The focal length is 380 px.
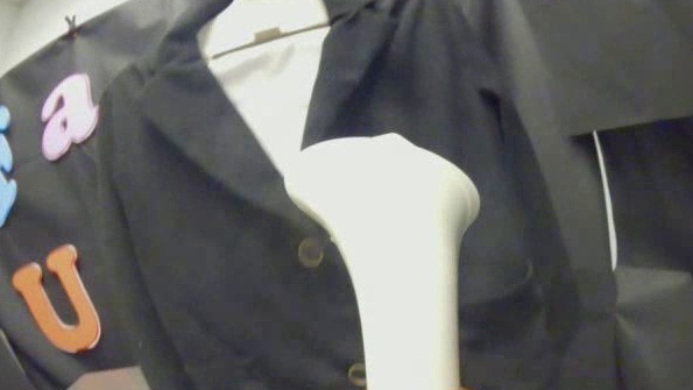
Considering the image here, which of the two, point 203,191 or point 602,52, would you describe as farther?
point 602,52

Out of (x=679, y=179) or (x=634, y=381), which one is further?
(x=634, y=381)

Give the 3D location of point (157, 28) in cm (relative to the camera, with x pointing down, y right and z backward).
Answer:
(-49.0, -49.7, -75.7)

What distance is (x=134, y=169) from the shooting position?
1.038 feet

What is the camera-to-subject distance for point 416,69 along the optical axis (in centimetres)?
33.2

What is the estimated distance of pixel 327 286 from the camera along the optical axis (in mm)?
303

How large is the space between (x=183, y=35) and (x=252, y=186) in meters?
0.22

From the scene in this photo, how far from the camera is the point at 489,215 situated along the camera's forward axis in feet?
1.04

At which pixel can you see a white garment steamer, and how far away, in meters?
(405, 307), 0.113 meters

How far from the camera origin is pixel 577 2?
602 mm

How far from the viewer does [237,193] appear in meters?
0.30

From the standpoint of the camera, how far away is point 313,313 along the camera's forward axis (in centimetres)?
29.9

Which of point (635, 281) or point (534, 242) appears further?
point (635, 281)

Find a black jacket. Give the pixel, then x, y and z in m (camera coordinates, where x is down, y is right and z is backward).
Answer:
[249, 285], at (0.084, -0.084, -0.302)

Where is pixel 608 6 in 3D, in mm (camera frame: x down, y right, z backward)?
(-466, 477, -515)

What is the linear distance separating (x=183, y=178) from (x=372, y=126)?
6.87 inches

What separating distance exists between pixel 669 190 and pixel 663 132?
0.15 metres

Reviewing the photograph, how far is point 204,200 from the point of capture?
1.018 feet

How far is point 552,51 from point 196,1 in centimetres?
78.3
